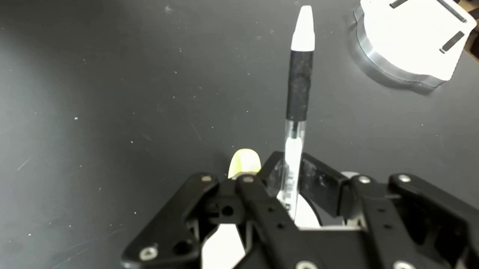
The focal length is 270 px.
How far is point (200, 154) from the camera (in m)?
0.293
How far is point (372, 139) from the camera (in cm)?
36.1
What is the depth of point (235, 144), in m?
0.309
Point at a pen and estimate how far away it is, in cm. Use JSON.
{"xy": [303, 34], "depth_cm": 13.2}
